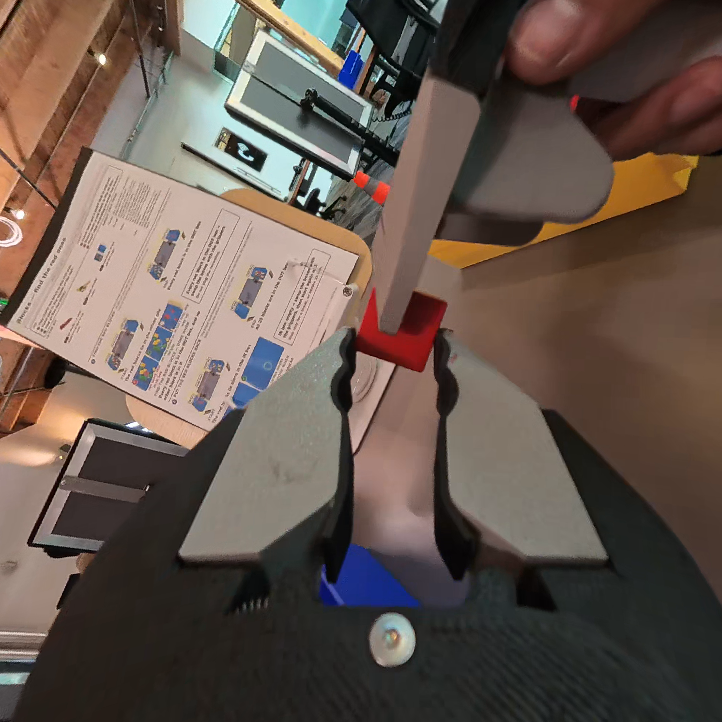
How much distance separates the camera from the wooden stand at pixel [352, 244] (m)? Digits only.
0.511

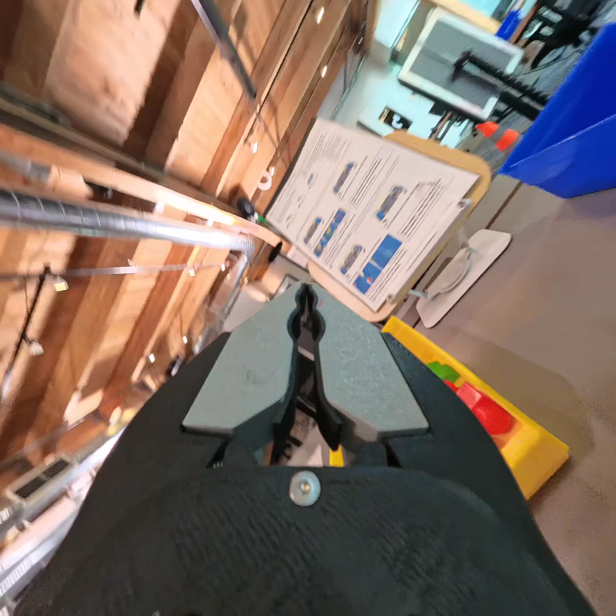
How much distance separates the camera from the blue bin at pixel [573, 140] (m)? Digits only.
0.272

